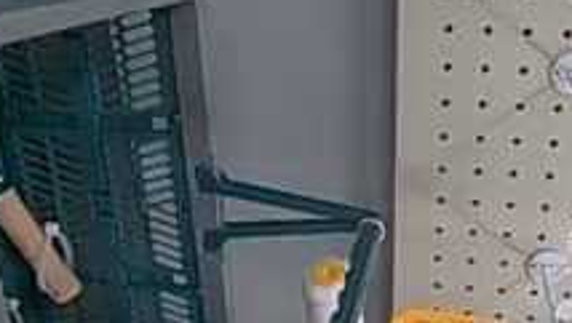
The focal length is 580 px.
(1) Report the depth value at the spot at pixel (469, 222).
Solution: 475 millimeters or so.
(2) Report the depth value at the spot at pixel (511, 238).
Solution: 470 millimeters or so.
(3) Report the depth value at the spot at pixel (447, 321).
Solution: 424 millimeters or so.
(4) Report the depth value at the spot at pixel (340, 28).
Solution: 474 millimeters or so.
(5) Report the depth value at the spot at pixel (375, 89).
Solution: 486 millimeters or so.
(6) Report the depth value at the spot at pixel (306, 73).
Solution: 501 millimeters or so.
